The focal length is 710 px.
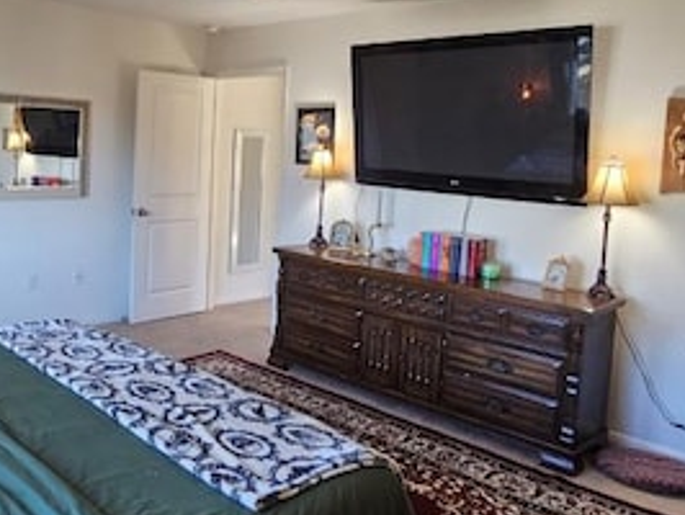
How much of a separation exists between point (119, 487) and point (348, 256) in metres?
2.91

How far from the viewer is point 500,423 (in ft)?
12.7

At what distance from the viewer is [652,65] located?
3.87 metres

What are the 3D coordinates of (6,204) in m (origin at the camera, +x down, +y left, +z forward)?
(-0.36, 2.32, 4.51)

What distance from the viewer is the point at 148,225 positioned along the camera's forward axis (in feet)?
17.6

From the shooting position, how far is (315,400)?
165 inches

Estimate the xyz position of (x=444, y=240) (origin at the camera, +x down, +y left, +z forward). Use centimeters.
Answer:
(-12, -54, 433)

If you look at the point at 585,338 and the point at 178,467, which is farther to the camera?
the point at 585,338

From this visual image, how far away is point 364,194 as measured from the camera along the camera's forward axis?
4910mm

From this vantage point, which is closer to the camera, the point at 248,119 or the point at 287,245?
the point at 287,245

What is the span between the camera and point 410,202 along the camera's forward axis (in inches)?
186

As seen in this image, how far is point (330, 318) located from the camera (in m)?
4.42

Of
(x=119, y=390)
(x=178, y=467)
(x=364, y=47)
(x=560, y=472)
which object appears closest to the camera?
(x=178, y=467)

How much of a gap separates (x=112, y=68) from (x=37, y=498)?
398 centimetres

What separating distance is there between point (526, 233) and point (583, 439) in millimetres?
1143

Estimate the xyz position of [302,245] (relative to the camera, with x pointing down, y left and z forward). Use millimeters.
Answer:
(-97, 322, 5104)

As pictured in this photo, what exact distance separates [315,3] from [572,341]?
2.53m

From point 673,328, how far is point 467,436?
1137 millimetres

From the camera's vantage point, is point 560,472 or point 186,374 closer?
point 186,374

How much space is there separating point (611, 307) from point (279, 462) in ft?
7.77

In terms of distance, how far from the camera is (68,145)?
4807 millimetres

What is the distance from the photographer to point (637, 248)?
158 inches

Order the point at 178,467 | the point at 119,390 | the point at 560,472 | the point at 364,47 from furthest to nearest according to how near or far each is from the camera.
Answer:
the point at 364,47 → the point at 560,472 → the point at 119,390 → the point at 178,467
